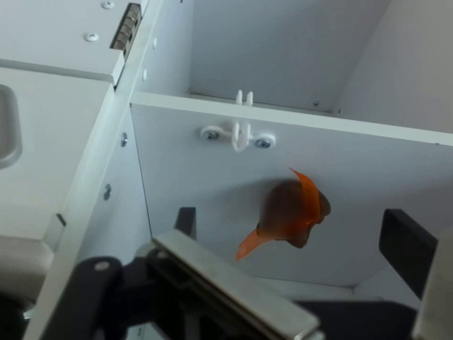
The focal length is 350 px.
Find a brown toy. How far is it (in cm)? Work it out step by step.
Position in the image: (284, 212)
Edges: (261, 209), (306, 243)
Apparent span = √((306 - 261)² + (243 - 209)²) = 56 px
True span ≈ 3.7 cm
Distance = focal length × true span / apparent span = 350 × 3.7 / 56 = 23.1 cm
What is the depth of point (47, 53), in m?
0.181
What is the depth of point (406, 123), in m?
0.347
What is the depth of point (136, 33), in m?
0.213
